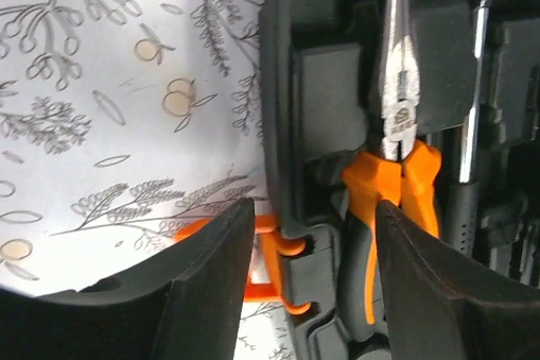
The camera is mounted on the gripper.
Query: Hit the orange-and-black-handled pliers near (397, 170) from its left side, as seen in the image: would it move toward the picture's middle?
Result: no
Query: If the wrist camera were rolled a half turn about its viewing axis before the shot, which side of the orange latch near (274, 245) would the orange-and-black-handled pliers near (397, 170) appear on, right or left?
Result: left
